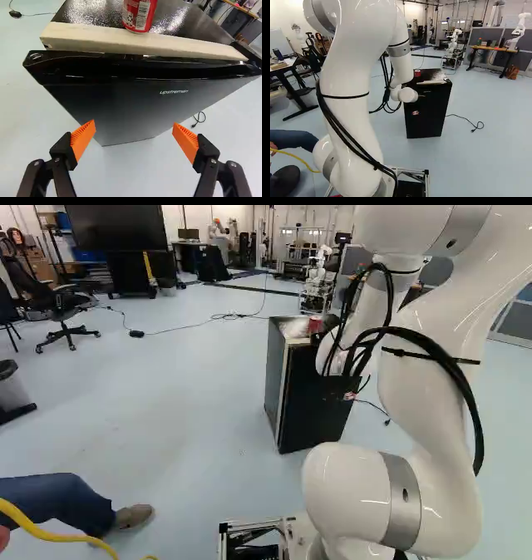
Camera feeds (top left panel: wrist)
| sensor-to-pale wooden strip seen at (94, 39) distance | 6.2 inches |
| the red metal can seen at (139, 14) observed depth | 6.3 inches |
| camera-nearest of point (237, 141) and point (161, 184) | Point (161, 184) |
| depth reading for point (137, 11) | 6.2 inches |
